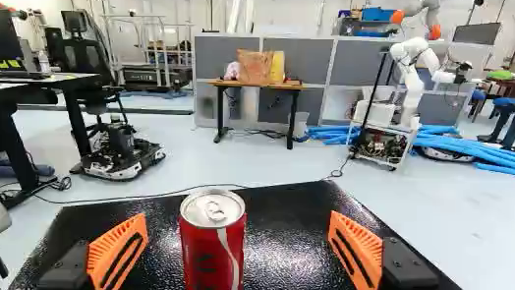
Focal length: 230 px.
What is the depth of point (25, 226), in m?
1.442
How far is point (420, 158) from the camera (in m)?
2.638
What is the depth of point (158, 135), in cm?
307.9
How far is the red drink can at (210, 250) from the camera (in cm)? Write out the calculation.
Actual size ≈ 5.1 cm
Opposite edges: (182, 250), (243, 250)
Apparent size = 243 - 182 = 61 px
Depth = focal length × actual size / apparent size = 230 × 5.1 / 61 = 19.2 cm
